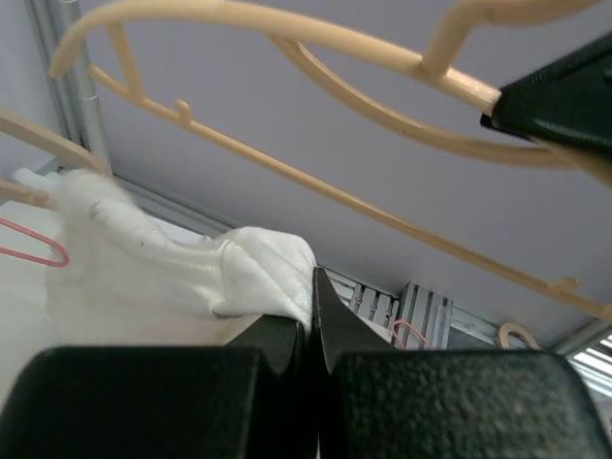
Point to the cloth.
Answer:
(187, 269)

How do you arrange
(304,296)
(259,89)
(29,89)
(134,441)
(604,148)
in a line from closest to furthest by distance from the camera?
(134,441) < (304,296) < (604,148) < (259,89) < (29,89)

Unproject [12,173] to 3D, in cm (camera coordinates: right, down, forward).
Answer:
(-52.2, -9.9, 72.0)

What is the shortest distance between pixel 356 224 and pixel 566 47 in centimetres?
39.5

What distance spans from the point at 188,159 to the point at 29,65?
11.30 inches

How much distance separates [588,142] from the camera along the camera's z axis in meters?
0.137

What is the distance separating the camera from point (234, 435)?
33 mm

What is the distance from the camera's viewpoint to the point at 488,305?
73.5 cm

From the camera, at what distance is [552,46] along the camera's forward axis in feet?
1.421

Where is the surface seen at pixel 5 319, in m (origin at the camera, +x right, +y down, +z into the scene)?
(-0.423, 0.127, 0.572)

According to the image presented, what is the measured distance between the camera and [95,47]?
670mm

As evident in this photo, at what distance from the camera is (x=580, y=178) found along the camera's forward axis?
0.517 meters

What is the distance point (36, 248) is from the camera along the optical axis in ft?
2.132

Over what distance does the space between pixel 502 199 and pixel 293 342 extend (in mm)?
581

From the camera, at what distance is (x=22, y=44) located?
634mm

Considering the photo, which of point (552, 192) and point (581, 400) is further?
point (552, 192)

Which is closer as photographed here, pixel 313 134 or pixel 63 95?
pixel 313 134

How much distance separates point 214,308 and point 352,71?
48.9cm
